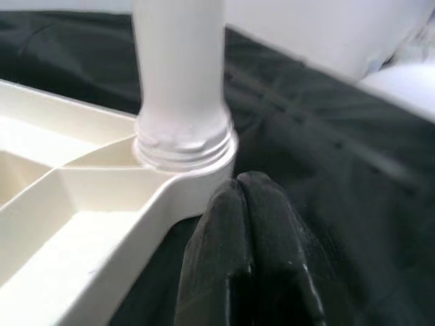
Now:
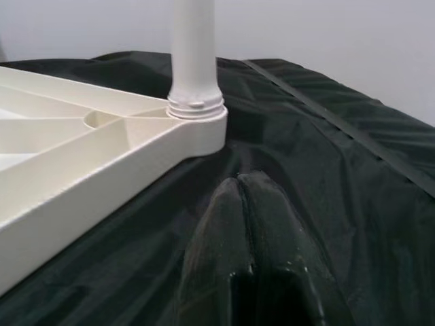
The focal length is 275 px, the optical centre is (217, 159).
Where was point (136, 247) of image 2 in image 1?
out of view
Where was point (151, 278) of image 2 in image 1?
out of view
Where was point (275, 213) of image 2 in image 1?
on the gripper
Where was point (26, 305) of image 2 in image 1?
out of view
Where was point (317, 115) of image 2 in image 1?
[250, 89]
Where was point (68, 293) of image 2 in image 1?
out of view
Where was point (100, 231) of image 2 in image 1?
out of view
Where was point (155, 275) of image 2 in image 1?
out of view
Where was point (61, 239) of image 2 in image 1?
out of view
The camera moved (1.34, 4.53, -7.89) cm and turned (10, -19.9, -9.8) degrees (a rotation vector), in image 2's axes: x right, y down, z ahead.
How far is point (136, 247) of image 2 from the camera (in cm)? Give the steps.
Same point in image 1: out of view, so can't triangulate
Depth by eye ~ 15.2 cm
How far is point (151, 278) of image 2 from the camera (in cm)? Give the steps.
Same point in image 1: out of view, so can't triangulate
Depth by eye ~ 13.4 cm
